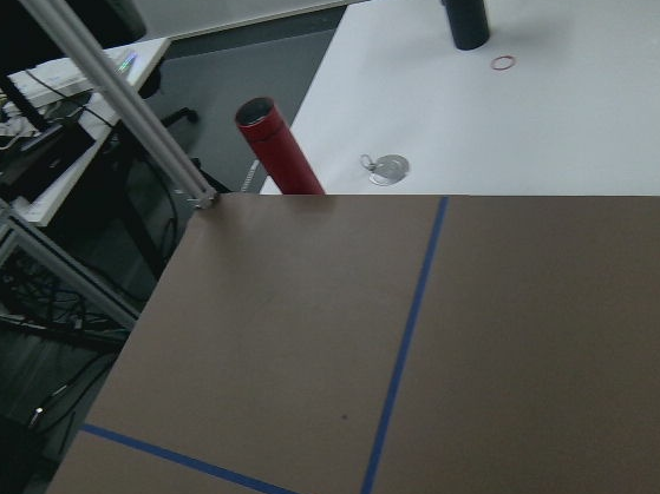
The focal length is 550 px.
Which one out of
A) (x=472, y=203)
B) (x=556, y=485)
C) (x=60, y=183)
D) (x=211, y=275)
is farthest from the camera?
(x=60, y=183)

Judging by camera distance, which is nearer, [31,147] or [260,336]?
[260,336]

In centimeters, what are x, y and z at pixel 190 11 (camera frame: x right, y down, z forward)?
(-74.2, -125.8, 291.9)

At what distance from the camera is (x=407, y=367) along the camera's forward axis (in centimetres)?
58.1

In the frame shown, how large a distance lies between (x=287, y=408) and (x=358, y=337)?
11.2cm

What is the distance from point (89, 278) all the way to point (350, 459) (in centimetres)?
105.2

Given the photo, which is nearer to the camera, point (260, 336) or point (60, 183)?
point (260, 336)

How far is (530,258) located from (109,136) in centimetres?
115.5

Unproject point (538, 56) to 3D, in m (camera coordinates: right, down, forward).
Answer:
(0.351, -0.321, 0.939)

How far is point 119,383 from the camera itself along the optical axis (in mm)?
715

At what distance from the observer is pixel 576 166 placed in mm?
776

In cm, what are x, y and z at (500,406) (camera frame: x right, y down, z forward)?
(16.1, 15.1, 52.2)

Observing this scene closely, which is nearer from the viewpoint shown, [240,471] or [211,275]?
[240,471]

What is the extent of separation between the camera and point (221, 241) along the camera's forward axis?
0.808m

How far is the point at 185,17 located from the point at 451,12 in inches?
92.76

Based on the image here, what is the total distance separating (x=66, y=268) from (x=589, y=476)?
1.216 meters

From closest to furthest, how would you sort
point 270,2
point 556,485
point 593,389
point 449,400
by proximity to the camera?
point 556,485
point 593,389
point 449,400
point 270,2

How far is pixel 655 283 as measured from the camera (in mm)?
538

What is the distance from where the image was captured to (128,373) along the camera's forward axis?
72.1 cm

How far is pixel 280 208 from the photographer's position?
0.804 meters

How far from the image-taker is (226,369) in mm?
666

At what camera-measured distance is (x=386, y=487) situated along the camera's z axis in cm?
51.5

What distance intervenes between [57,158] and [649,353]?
1.278 metres
